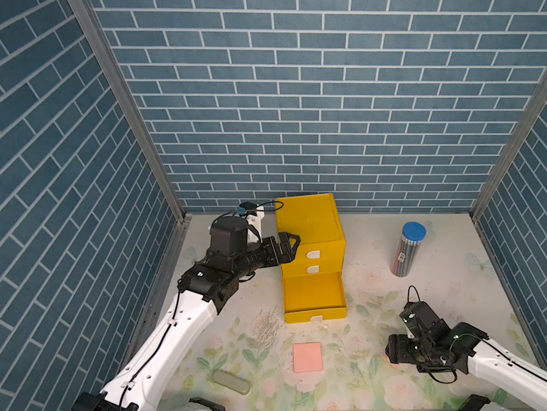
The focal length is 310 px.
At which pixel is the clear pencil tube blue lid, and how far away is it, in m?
(413, 232), 0.919 m
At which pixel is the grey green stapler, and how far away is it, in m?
(230, 381), 0.806 m
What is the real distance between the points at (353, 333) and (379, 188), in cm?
55.4
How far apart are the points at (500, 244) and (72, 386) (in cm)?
133.7
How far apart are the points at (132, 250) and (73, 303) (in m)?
0.268
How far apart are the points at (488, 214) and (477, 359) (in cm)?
83.0
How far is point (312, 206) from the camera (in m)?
0.953
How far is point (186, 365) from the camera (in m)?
0.859
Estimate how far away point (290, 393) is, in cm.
81.8
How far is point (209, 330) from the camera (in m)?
0.924
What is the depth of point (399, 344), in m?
0.742
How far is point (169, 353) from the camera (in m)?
0.445
